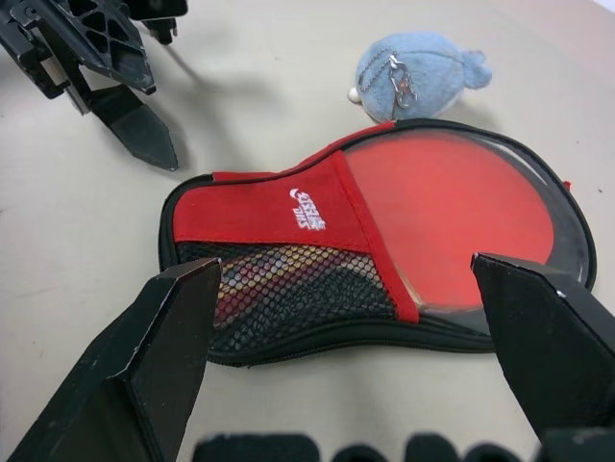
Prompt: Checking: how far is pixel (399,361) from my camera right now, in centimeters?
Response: 19.5 cm or so.

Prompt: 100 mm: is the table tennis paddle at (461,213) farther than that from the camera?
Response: Yes

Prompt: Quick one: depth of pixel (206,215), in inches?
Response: I'd say 7.4 in.

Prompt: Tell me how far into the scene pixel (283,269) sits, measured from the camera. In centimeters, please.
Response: Close to 17.2 cm.

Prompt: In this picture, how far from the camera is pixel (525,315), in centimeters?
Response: It's 7.8 cm away.

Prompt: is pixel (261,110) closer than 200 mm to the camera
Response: No

